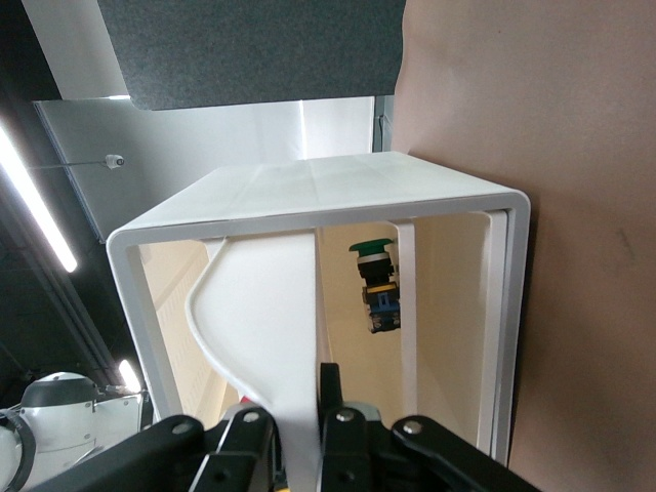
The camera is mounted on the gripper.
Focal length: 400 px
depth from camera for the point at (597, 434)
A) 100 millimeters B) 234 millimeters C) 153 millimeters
B) 234 millimeters

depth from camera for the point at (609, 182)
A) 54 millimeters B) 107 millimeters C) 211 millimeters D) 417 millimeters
C) 211 millimeters

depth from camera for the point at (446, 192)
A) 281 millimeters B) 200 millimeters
A) 281 millimeters

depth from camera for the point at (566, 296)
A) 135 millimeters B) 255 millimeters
B) 255 millimeters

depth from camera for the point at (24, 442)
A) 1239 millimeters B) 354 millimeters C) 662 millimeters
B) 354 millimeters

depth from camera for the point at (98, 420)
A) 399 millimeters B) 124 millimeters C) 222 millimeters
A) 399 millimeters

